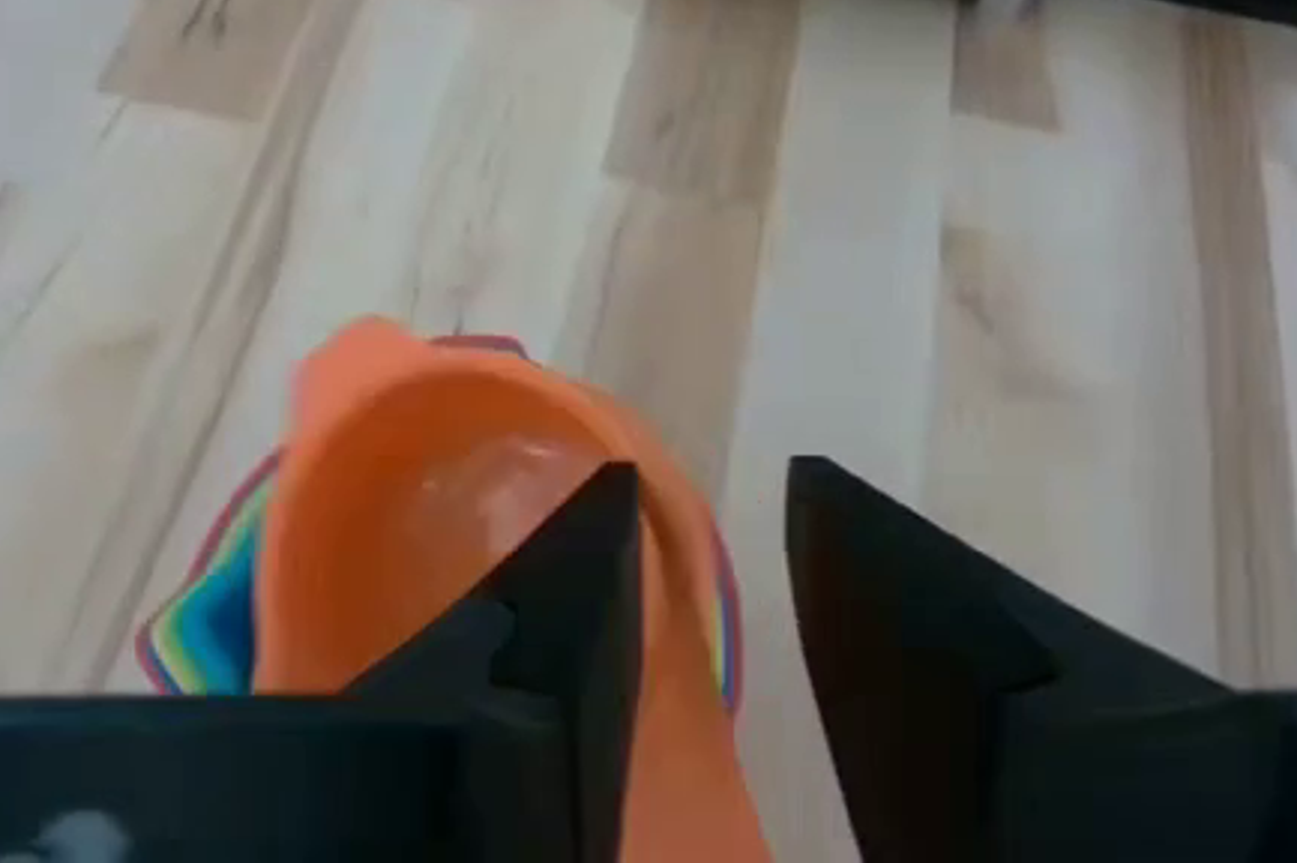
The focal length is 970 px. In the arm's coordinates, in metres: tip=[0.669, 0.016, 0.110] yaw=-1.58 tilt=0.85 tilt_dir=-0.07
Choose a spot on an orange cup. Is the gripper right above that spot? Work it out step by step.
Orange cup: pixel (441, 543)
Where the gripper would land: (687, 559)
Error right in the image ≈ -0.035 m
Error up in the image ≈ 0.007 m
Image right, in the arm's axes = (cos(yaw), sin(yaw)) = (cos(-1.58), sin(-1.58)) = (-0.009, -1.000)
Image up, in the arm's axes = (-sin(yaw), cos(yaw)) = (1.000, -0.009)
Move = error right · image right + error up · image up = -0.035 · (-0.009, -1.000) + 0.007 · (1.000, -0.009) = (0.007, 0.035) m
Goal = tip + move = (0.669, 0.016) + (0.007, 0.035) = (0.676, 0.051) m
Distance to move = √(0.007² + 0.035²) = 0.036 m
Lined up (within 0.02 m)? 0.036 ≥ 0.02, so no
